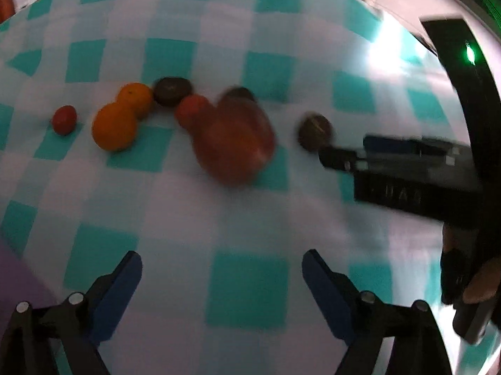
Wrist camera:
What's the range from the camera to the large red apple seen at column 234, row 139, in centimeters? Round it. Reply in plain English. In this image, the depth of the large red apple seen at column 234, row 139 is roughly 13 cm.
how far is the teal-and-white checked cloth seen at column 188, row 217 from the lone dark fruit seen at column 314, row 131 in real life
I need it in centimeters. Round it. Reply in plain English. The real-world distance between the lone dark fruit seen at column 314, row 131 and the teal-and-white checked cloth seen at column 188, row 217 is approximately 14 cm.
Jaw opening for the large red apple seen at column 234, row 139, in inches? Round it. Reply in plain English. In reality, the large red apple seen at column 234, row 139 is 2 in wide.
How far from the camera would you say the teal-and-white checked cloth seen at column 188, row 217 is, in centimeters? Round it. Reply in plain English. From where the picture was taken, the teal-and-white checked cloth seen at column 188, row 217 is about 15 cm away.
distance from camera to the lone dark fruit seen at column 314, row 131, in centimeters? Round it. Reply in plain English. The distance from the camera to the lone dark fruit seen at column 314, row 131 is 19 cm.
